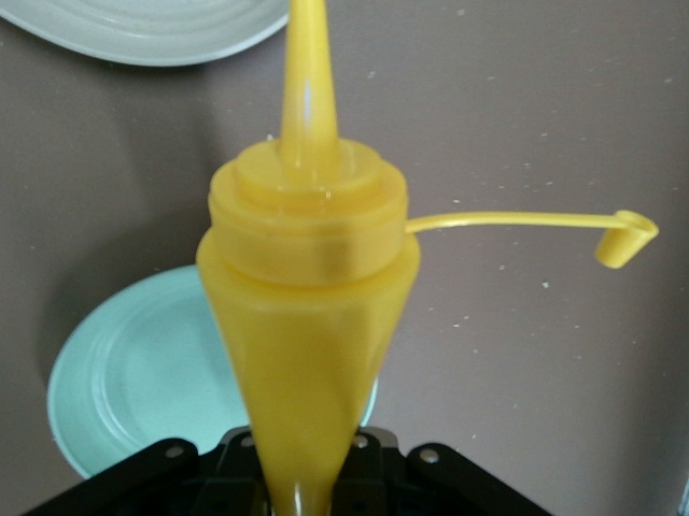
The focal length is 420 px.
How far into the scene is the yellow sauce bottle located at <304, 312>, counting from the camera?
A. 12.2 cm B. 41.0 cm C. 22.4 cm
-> A
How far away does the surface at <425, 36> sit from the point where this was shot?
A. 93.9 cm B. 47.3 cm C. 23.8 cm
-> C
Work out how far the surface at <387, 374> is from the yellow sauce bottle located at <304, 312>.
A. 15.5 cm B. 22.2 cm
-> B
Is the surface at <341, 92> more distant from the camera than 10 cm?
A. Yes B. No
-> A
